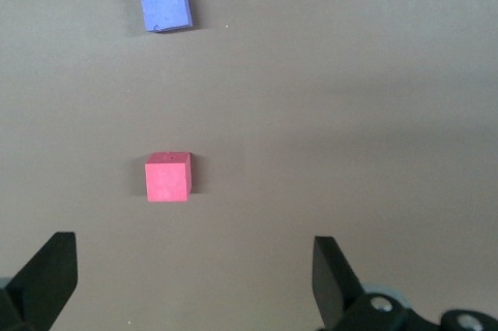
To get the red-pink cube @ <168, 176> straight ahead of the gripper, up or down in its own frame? For pointing at the red-pink cube @ <168, 176>, the required vertical shift in the gripper frame is down.
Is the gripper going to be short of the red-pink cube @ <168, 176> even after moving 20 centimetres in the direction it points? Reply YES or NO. YES
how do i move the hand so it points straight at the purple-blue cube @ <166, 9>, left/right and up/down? Shift it 6.6 centimetres to the left and 16.2 centimetres up.
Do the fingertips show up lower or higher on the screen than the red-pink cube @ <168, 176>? The fingertips are lower in the photo.
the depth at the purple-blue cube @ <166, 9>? The purple-blue cube @ <166, 9> sits about 55.7 centimetres away.
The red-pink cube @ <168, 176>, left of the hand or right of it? Left for the red-pink cube @ <168, 176>.
